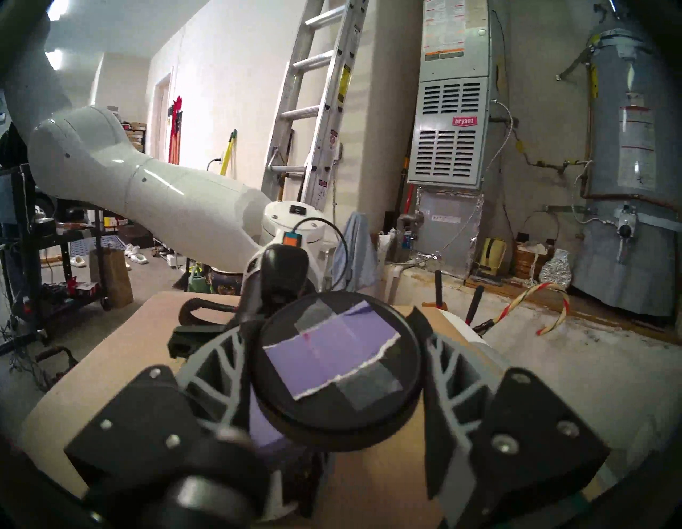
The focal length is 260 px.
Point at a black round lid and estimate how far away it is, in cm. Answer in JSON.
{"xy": [323, 419], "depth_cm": 7.5}
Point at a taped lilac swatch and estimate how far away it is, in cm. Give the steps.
Location: (316, 359)
Opposite edges: (279, 375), (388, 323)
Size in the image = sqrt((388 - 279)^2 + (375 - 323)^2) = 121 px
Real size ≈ 4.7 cm
Distance from the camera = focal length * real size / size in the image = 260 * 4.7 / 121 = 10.1 cm
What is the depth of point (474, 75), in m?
1.04
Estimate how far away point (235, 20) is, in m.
2.10
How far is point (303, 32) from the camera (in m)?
1.39
